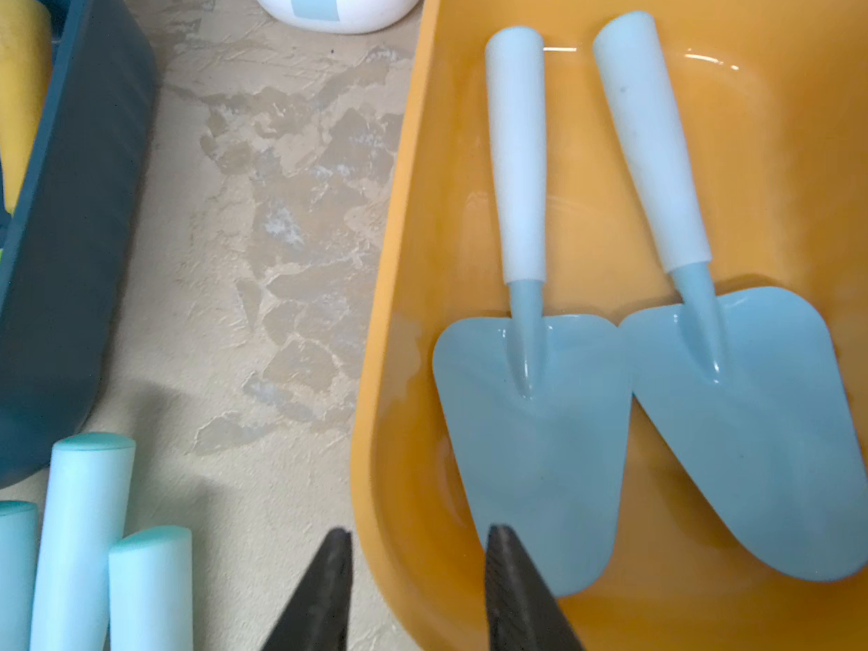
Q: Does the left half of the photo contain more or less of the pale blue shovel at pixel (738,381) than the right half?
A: less
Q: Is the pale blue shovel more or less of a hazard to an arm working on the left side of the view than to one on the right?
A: less
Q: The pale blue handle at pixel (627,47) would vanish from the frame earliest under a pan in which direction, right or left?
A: left
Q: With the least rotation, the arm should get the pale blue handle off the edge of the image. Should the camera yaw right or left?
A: left
